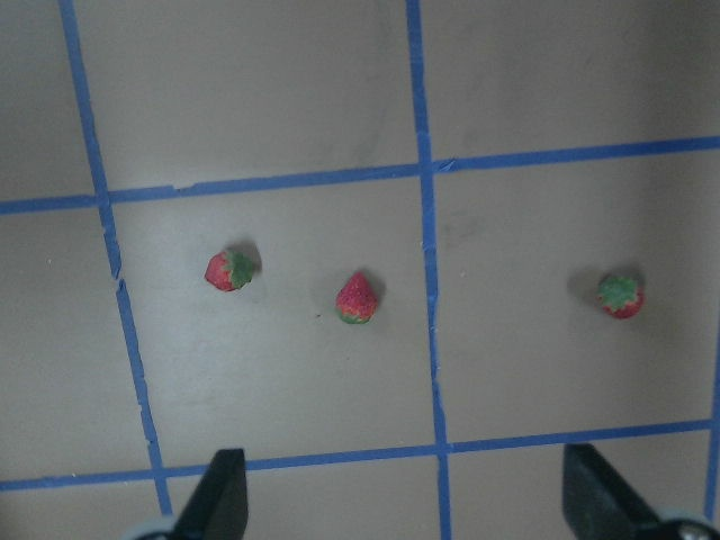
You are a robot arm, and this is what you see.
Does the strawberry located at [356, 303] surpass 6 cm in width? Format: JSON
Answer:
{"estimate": false}
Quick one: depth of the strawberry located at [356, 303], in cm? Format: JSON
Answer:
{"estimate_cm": 39.1}
